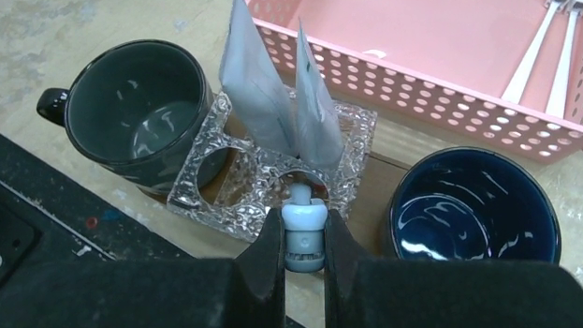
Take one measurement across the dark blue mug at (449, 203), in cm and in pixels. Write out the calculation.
Real span: about 8.7 cm
Opposite edges: (391, 201), (553, 207)
Span in pixels = sqrt((553 - 391)^2 + (207 - 201)^2) = 162 px
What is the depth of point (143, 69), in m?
0.292
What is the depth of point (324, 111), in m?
0.181
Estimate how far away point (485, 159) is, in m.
0.233
